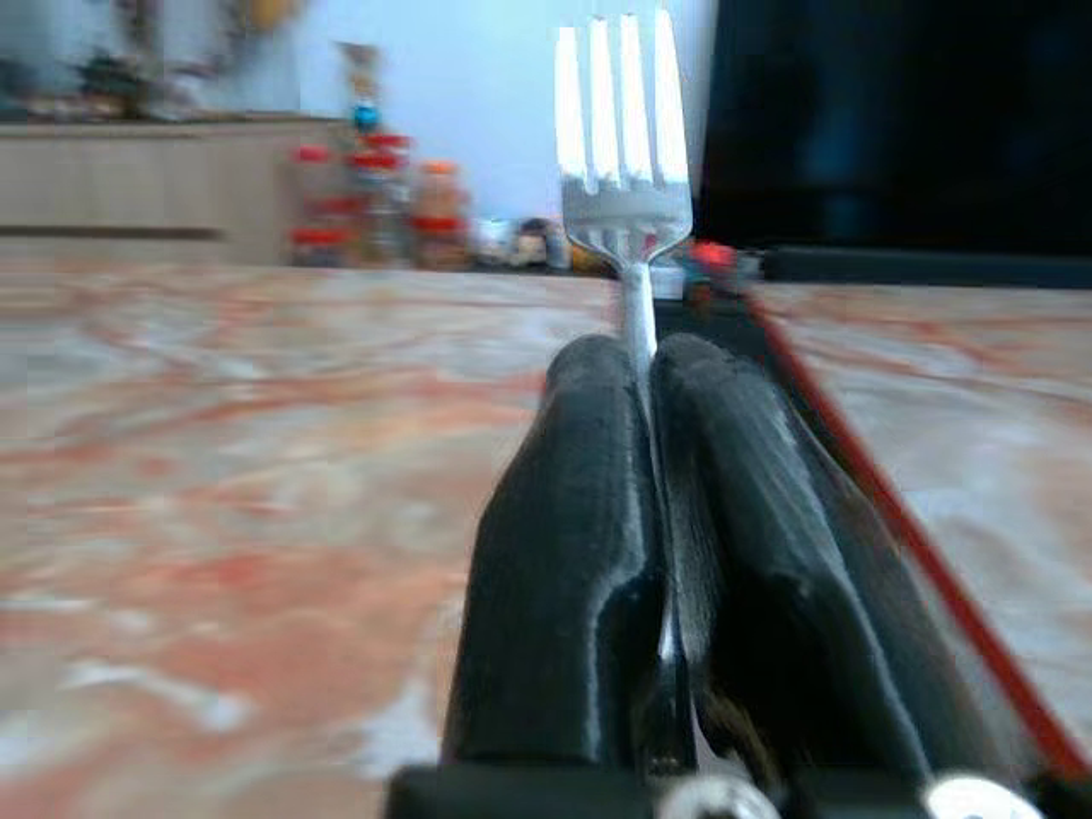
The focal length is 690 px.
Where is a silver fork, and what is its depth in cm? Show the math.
Position in the image: (627, 209)
Edge pixels: (563, 220), (689, 209)
Apparent size = √((689 − 563)² + (220 − 209)²) = 126 px
Actual size ≈ 2.3 cm
Depth = focal length × actual size ÷ apparent size = 690 × 2.3 ÷ 126 = 12.6 cm
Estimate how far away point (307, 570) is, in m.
0.288
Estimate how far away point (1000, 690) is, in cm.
25.3
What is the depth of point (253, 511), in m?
0.332
